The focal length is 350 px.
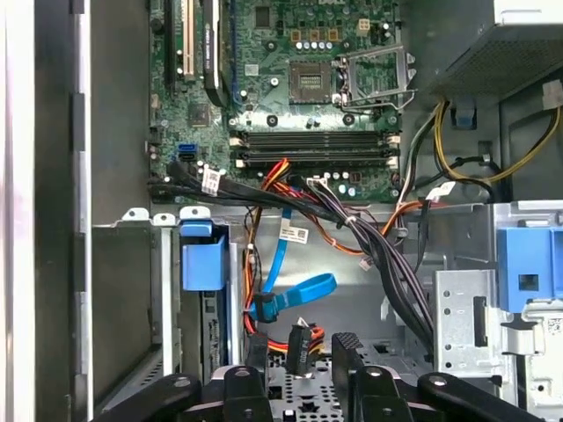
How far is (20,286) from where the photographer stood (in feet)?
1.171

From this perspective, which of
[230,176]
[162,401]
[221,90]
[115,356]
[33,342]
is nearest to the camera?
[162,401]

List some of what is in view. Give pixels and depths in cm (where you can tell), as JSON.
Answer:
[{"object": "grey drive cage", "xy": [165, 289], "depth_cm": 20.1}, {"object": "red-and-orange disk wire", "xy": [278, 345]}, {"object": "blue-framed hard drive", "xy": [203, 263], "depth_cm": 19.9}]

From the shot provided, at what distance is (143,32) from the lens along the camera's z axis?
1.092 ft

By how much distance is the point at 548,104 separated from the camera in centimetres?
28.0

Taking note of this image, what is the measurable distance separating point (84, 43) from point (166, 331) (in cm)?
16.7

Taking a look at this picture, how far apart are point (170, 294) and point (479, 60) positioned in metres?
0.264

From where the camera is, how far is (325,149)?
0.334 meters

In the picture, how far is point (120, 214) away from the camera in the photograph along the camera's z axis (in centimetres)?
26.1

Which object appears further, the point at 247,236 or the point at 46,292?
the point at 247,236

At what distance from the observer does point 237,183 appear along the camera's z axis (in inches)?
10.42

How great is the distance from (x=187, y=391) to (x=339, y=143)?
0.900ft

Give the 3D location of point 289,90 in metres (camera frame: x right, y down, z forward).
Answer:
(0.010, -0.121, 0.340)

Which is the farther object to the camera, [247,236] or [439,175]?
[439,175]

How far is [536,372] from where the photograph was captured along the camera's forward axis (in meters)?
0.196

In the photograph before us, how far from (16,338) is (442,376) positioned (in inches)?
16.23

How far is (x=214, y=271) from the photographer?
20.0 cm

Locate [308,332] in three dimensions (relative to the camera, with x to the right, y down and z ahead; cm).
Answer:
(1.5, 6.0, 17.7)
